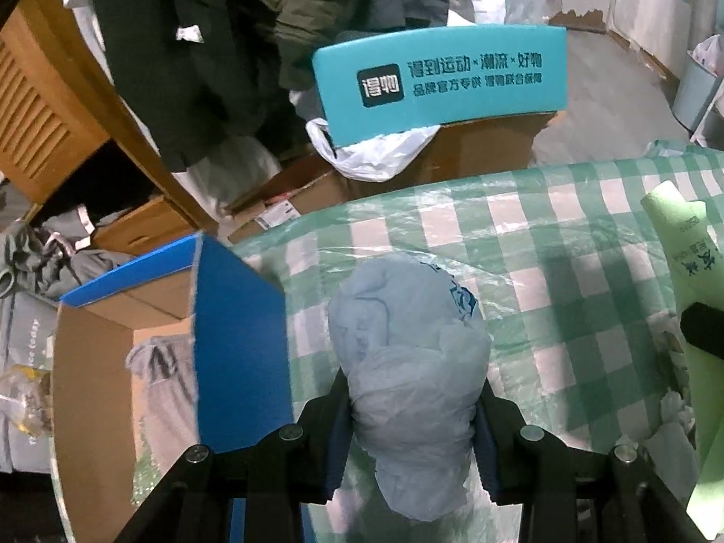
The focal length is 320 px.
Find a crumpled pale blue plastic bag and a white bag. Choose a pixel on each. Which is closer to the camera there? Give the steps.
Crumpled pale blue plastic bag: at (411, 359), depth ≈ 8.7 cm
White bag: at (373, 154), depth ≈ 39.1 cm
Compare the depths: 8.7 < 39.1
Answer: crumpled pale blue plastic bag
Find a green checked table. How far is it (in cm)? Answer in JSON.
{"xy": [569, 269], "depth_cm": 25.3}
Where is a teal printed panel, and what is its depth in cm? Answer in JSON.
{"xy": [442, 74], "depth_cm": 33.5}
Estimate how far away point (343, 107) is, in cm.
34.9
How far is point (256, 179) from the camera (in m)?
0.661
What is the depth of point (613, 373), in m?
0.221
